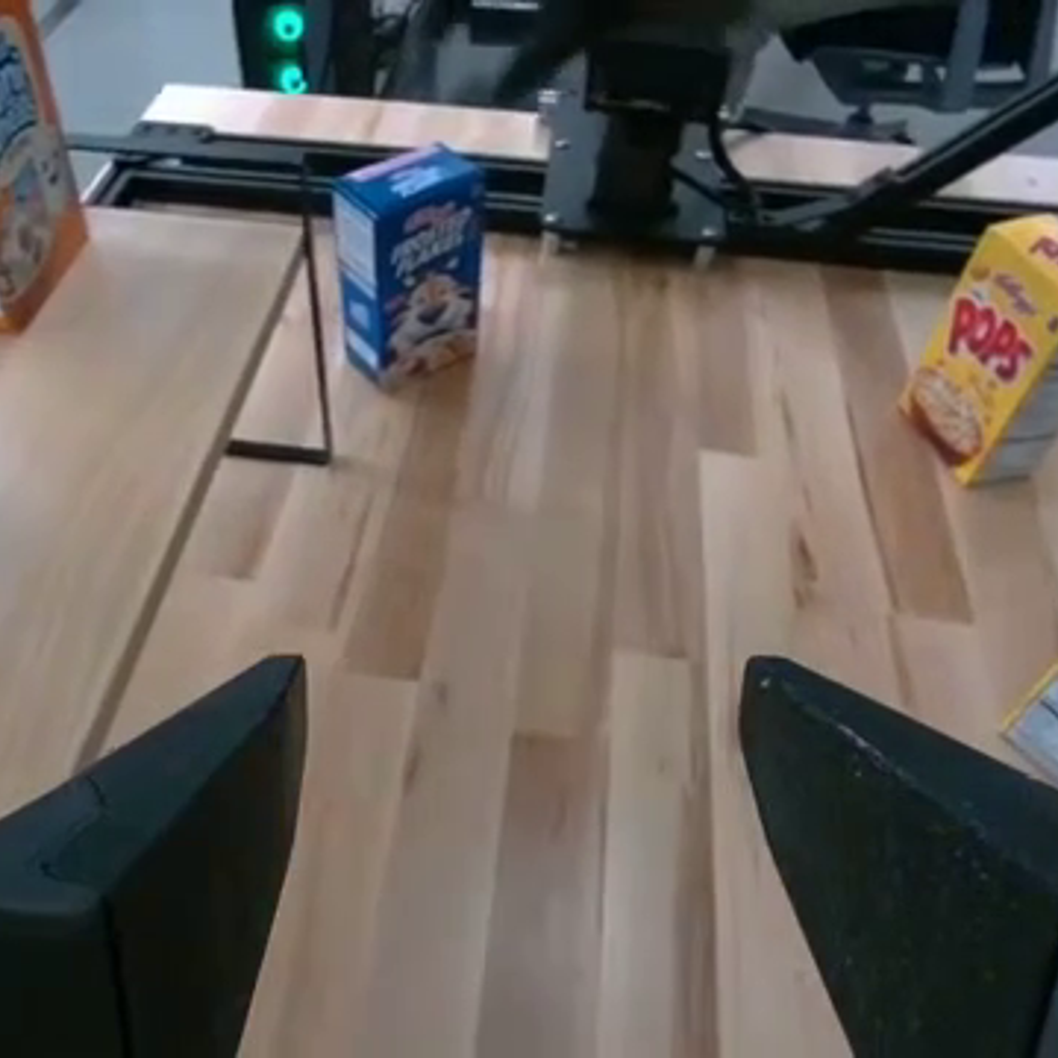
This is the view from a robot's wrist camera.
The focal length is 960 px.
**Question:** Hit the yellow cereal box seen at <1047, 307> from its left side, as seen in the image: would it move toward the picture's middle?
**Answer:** No

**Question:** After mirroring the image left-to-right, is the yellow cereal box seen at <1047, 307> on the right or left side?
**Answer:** Left

